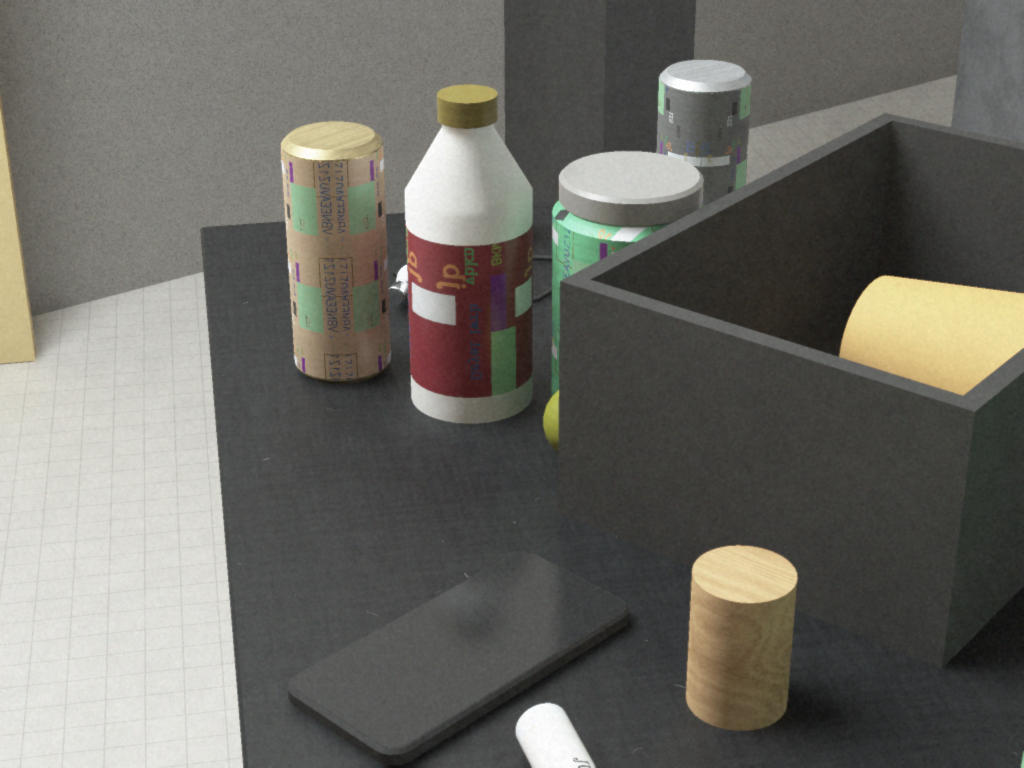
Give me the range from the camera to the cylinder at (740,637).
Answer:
Around 0.679m
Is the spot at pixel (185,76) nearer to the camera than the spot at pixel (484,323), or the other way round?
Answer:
The spot at pixel (484,323)
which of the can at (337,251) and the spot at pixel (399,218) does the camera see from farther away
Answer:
The spot at pixel (399,218)
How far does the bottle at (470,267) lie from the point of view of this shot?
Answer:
Around 0.887m
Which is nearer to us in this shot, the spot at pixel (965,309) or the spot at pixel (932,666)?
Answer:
The spot at pixel (932,666)
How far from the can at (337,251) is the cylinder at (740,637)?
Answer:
Around 0.348m
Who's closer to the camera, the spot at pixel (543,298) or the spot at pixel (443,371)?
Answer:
The spot at pixel (443,371)
